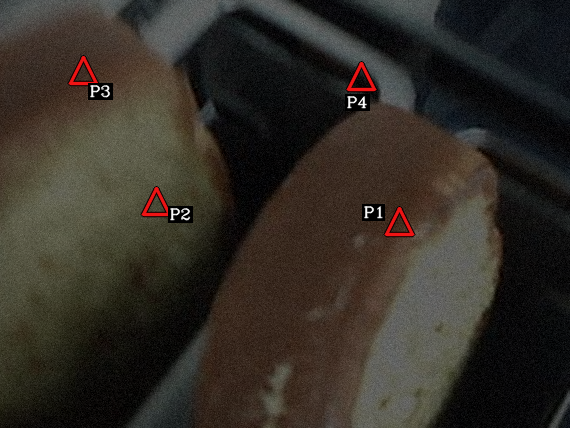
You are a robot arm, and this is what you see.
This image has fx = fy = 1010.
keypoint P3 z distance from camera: 14 centimeters
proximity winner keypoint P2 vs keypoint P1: Keypoint P1
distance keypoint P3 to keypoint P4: 7 centimeters
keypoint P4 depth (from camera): 19 centimeters
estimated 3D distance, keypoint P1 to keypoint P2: 7 centimeters
